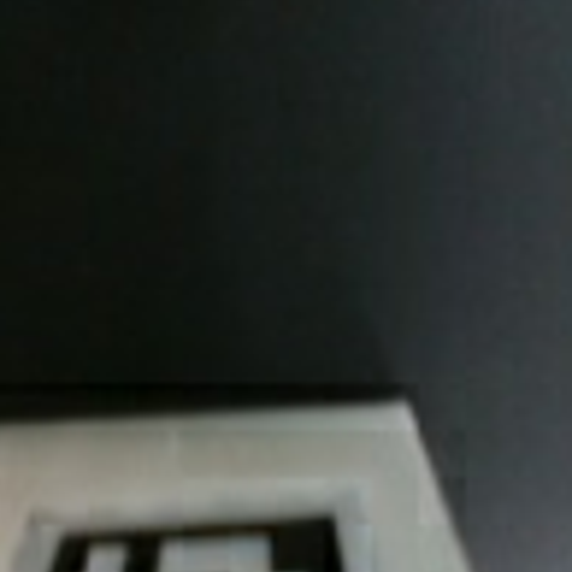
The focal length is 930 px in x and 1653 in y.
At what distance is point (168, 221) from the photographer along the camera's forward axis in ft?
0.265

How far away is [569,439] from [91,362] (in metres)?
0.043

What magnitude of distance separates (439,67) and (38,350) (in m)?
0.037

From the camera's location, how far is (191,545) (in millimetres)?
64

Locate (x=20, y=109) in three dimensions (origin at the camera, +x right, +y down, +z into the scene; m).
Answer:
(-0.022, -0.008, 0.079)

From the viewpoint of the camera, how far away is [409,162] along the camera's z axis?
81mm

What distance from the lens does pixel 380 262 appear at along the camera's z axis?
8.2 centimetres

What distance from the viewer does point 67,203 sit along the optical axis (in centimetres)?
8.0

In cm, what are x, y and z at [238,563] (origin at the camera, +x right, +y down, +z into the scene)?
(-0.3, 1.0, 6.2)

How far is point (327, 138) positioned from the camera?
0.264 ft

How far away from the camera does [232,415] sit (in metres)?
0.083

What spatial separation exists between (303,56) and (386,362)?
17 mm

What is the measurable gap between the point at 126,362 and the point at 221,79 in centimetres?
1.6

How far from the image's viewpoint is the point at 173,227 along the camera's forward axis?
0.081m

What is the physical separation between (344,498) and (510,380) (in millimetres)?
18

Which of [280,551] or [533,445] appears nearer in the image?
[280,551]

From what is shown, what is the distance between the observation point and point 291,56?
0.080 m

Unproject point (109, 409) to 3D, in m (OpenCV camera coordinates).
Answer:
(-0.016, 0.006, 0.082)
